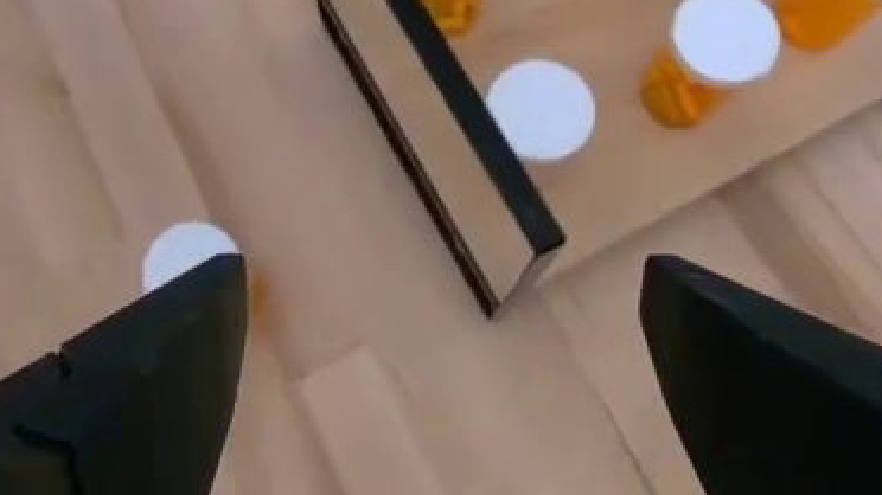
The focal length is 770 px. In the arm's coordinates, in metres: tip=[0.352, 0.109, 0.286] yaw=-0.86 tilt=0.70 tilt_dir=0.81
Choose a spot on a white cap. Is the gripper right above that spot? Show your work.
White cap: at (541, 103)
Going straight down, the gripper lands at: (454, 384)
Offset right in the image ≈ 0.039 m
Offset up in the image ≈ 0.108 m
Image right, in the arm's axes = (cos(yaw), sin(yaw)) = (cos(-0.86), sin(-0.86)) = (0.652, -0.758)
Image up, in the arm's axes = (-sin(yaw), cos(yaw)) = (0.758, 0.652)
Move = offset right * image right + offset up * image up = 0.039 * (0.652, -0.758) + 0.108 * (0.758, 0.652) = (0.107, 0.041) m
Target = tip + move = (0.352, 0.109) + (0.107, 0.041) = (0.459, 0.150) m
Length of the move = sqrt(0.107^2 + 0.041^2) = 0.115 m
Lined up (within 0.02 m)? 0.115 >= 0.02, so no
